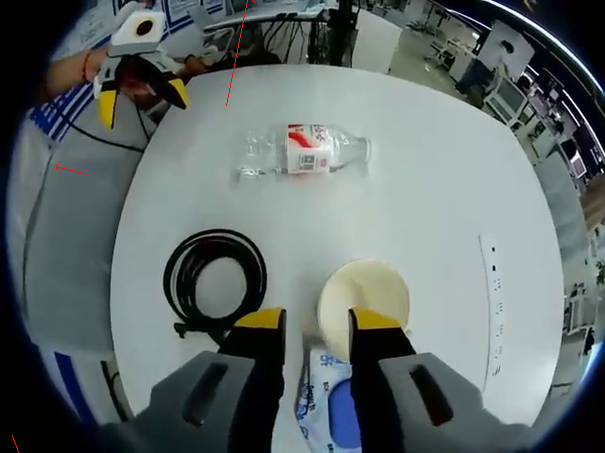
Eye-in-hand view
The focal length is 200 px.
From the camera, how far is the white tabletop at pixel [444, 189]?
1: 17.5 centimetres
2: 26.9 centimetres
2: 26.9 centimetres
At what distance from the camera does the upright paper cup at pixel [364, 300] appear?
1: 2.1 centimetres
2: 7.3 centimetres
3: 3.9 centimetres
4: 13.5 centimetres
4: 13.5 centimetres
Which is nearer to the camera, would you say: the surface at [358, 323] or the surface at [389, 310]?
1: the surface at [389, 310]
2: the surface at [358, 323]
2: the surface at [358, 323]
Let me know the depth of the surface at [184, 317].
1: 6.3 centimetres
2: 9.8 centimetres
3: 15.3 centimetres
3: 15.3 centimetres
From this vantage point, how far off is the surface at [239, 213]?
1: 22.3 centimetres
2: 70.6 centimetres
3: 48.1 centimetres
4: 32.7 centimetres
1: 22.3 centimetres
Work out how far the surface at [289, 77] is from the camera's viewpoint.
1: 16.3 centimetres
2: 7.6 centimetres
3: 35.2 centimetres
3: 35.2 centimetres
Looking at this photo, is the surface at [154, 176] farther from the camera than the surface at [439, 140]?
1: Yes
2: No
2: No
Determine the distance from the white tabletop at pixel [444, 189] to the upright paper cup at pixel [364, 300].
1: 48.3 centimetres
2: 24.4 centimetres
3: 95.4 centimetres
2: 24.4 centimetres
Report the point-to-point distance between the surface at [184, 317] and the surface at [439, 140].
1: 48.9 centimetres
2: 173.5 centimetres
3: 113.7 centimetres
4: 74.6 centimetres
1: 48.9 centimetres
